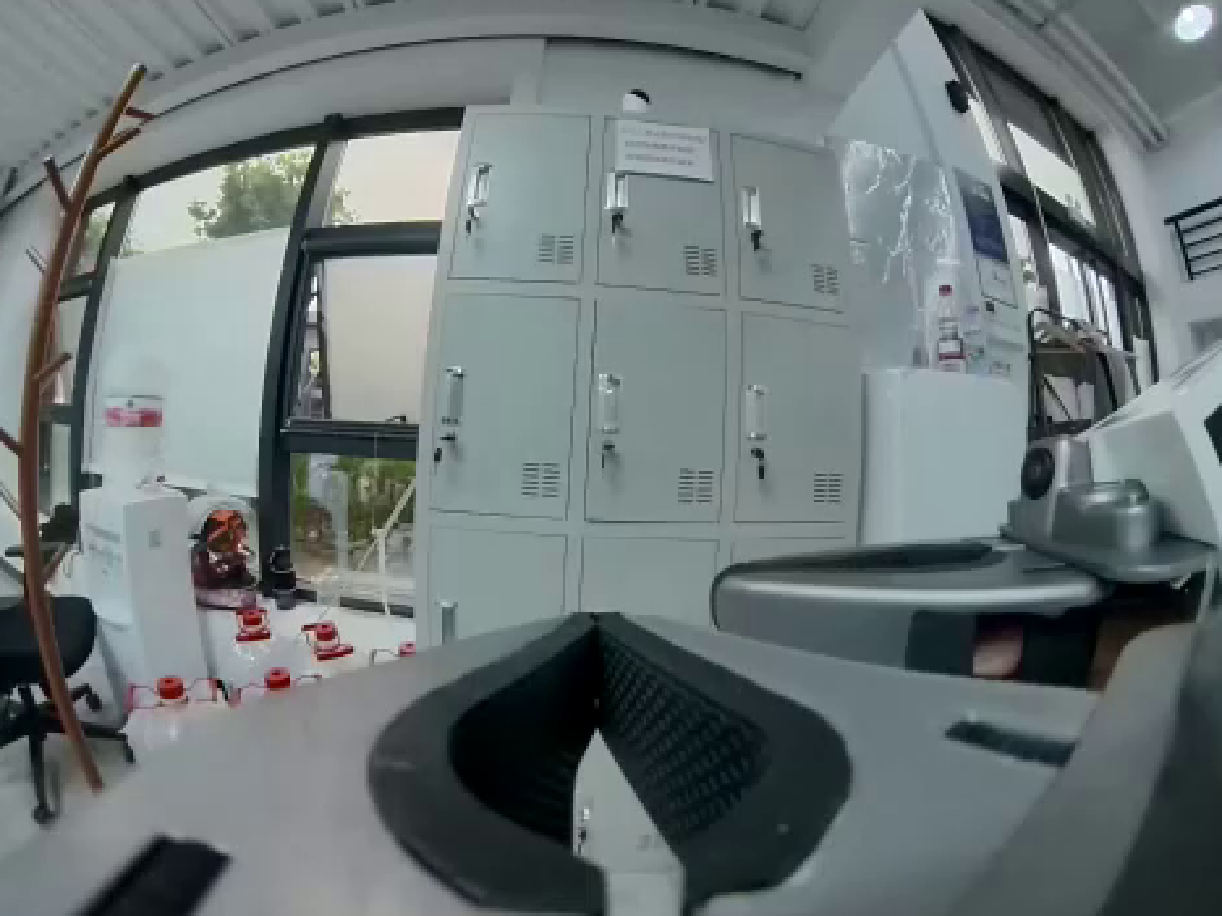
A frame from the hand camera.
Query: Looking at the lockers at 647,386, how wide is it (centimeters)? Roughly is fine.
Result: Looks like 26 centimeters.
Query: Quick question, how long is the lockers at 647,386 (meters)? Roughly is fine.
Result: 0.43 meters.
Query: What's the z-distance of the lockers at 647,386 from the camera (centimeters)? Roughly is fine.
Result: The depth is 73 centimeters.
